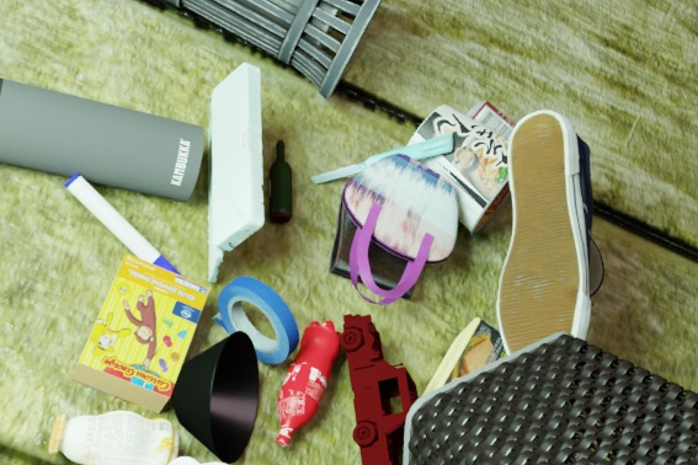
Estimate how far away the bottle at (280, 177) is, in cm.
125.5
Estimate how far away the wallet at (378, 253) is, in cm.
126.8
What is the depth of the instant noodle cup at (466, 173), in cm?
132.8
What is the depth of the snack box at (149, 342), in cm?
108.5
